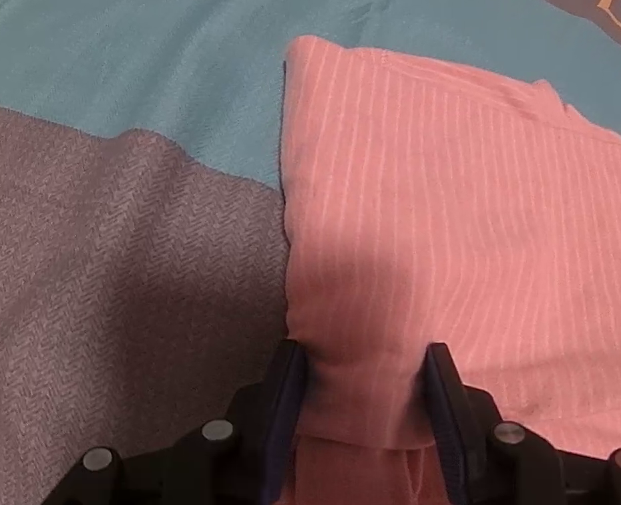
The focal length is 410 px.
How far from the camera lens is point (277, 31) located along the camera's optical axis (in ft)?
0.563

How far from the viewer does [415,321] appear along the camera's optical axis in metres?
0.119

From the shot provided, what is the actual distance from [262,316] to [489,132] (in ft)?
0.413

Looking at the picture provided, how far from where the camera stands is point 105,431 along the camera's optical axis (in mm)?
105

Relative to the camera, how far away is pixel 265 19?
17.2 cm

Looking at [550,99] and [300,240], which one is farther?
[550,99]

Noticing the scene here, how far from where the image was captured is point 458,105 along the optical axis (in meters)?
0.169

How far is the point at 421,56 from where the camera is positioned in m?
0.183

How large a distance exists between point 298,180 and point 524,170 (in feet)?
0.334

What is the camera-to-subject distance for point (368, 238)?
131 millimetres

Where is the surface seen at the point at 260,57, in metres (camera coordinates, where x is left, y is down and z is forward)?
(0.024, -0.084, 0.165)

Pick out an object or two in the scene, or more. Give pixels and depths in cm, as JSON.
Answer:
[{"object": "pink ribbed garment", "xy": [499, 230], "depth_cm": 14.7}, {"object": "blue-and-grey banded quilt", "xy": [65, 97], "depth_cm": 14.9}]

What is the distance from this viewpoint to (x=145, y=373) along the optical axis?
11.5 cm

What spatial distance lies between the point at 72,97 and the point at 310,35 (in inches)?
4.29

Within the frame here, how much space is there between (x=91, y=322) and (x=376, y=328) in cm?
8.8

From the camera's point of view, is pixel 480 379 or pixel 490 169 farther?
pixel 490 169

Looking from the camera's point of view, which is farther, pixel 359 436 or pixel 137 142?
pixel 137 142

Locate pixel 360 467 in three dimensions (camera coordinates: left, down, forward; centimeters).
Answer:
(-1.2, 6.0, 10.4)
